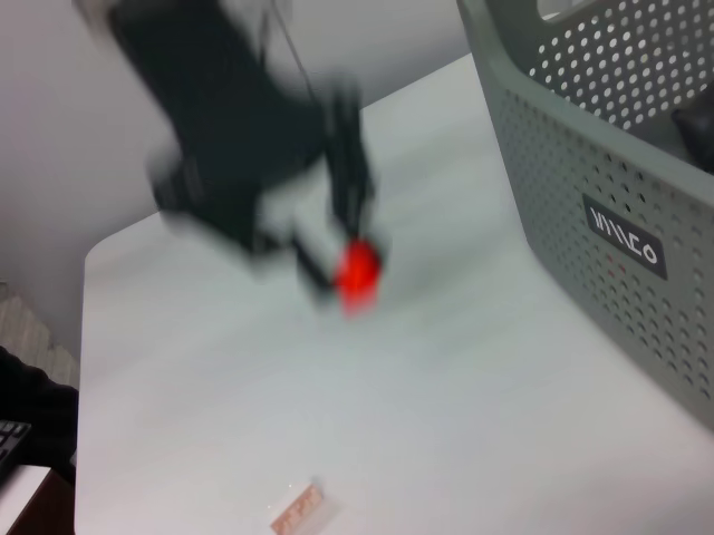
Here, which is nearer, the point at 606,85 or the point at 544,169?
the point at 544,169

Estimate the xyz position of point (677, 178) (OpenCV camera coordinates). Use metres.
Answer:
(0.106, -0.031, 0.231)

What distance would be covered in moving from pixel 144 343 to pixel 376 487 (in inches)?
10.71

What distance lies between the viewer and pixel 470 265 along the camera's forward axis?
18.93 inches

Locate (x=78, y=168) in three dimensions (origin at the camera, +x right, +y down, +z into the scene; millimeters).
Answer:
(-300, -107, 717)

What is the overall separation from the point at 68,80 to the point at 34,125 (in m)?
0.06

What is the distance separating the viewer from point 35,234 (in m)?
0.74

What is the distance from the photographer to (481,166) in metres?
0.57

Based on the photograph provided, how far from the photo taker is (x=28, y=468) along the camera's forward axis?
82.3cm

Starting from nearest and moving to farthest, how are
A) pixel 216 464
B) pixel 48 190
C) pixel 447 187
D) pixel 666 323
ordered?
1. pixel 666 323
2. pixel 216 464
3. pixel 447 187
4. pixel 48 190

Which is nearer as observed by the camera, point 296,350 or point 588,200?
point 588,200

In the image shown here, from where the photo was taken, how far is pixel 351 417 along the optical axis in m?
0.42

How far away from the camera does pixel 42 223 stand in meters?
0.74

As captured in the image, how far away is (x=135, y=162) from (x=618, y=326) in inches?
21.88

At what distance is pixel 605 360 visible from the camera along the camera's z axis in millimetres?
379

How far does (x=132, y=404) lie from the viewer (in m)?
0.51

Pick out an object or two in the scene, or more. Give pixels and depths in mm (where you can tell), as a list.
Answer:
- desk (469, 400): 393 mm
- plain pale wall (66, 112): 686 mm
- red block (360, 272)
- pale block (301, 511): 372 mm

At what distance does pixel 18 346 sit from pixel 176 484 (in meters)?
2.10
